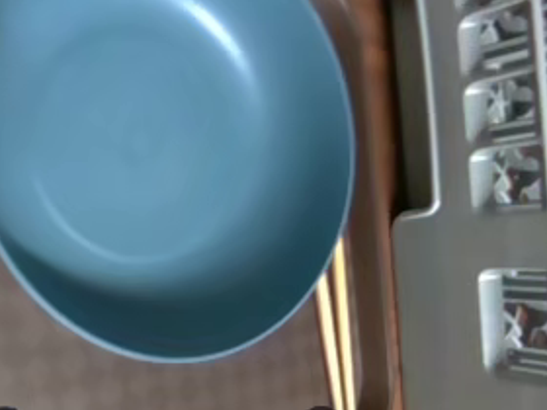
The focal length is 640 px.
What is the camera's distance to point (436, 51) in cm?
40.7

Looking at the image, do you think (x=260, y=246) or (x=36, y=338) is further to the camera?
(x=260, y=246)

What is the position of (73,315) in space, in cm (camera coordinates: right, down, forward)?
(-8.0, 4.4, 24.5)

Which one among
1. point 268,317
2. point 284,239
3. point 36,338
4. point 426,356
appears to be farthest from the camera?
point 426,356

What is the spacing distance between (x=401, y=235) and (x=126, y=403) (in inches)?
8.43

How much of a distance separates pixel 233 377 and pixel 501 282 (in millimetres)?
167

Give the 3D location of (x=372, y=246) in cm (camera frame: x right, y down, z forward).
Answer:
(5.8, 2.6, 40.6)

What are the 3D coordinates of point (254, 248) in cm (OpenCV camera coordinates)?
(-1.1, 2.3, 33.0)

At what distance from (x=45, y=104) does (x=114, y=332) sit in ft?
0.35

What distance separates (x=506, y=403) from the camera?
38.6 centimetres

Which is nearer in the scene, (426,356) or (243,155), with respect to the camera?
(243,155)

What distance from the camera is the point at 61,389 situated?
0.28m

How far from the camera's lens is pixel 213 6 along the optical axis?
33.4 centimetres

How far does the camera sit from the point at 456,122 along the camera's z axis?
15.76 inches

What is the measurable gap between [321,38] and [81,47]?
0.396 ft

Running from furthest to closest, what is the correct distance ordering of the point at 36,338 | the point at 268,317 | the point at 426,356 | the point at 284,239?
1. the point at 426,356
2. the point at 284,239
3. the point at 268,317
4. the point at 36,338

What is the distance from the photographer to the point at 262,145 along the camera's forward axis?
0.35 metres

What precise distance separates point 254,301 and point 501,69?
0.659 ft

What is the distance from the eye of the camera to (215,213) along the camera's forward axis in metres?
0.33

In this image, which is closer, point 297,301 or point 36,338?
point 36,338

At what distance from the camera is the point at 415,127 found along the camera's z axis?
42.8 cm

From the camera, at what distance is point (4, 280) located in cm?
26.3

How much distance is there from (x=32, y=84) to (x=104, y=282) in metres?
0.10
